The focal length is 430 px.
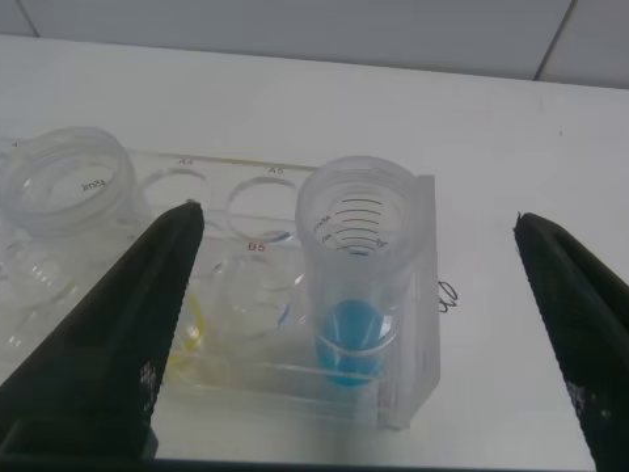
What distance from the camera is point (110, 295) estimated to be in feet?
0.282

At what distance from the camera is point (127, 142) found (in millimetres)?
285

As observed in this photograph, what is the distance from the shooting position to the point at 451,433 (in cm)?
18.0

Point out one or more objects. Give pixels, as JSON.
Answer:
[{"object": "clear rack", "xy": [235, 374]}]

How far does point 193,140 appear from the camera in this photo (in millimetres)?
284

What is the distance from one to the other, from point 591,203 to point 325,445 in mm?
209

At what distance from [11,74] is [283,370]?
1.042 ft

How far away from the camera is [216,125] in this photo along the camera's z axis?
292 millimetres

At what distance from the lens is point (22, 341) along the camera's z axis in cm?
20.4

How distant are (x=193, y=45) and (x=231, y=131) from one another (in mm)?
102

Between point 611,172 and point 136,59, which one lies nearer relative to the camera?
point 611,172

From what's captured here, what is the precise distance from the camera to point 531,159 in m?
0.273

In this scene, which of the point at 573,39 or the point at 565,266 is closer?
the point at 565,266

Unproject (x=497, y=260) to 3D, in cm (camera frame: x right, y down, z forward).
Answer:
(10.0, 1.3, 23.0)

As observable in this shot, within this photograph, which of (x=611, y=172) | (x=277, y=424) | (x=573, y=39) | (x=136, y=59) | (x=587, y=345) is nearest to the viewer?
(x=587, y=345)

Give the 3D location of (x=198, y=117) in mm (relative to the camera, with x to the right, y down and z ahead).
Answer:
(-80, -82, 298)

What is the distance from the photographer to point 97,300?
85 mm

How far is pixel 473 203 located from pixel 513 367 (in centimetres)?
9.8
